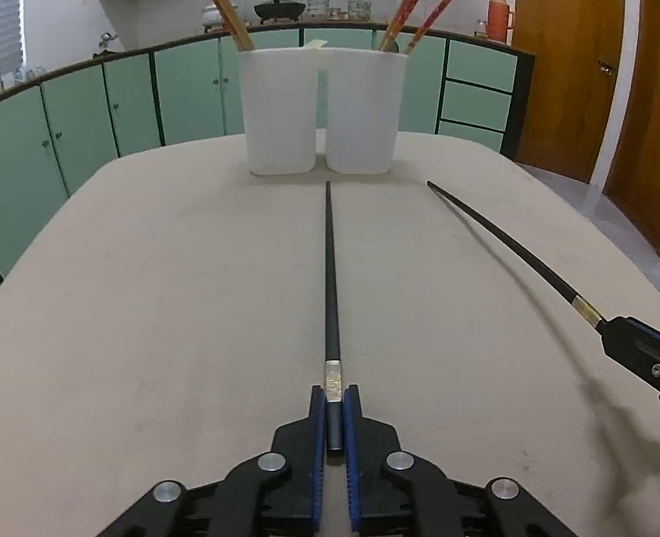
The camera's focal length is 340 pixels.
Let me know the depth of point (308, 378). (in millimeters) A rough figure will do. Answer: About 137 mm.
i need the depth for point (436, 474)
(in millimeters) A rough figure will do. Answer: About 67 mm.
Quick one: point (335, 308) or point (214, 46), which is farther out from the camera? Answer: Point (214, 46).
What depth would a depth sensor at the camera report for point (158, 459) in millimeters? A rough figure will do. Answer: About 103 mm.
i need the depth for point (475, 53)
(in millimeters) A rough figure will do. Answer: About 1330 mm.
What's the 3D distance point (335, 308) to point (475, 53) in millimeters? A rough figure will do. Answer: About 1759 mm.
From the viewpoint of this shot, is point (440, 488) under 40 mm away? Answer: No.
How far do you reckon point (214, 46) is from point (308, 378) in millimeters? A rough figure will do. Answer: About 1984 mm.
